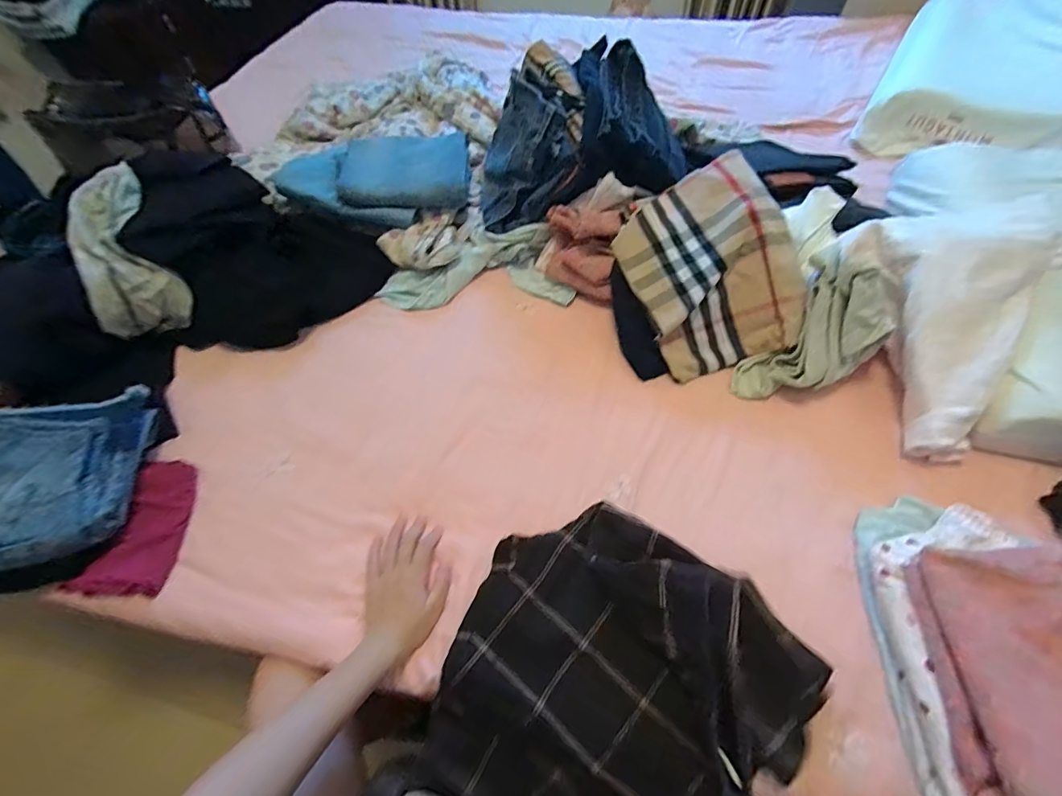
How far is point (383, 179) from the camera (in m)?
0.80
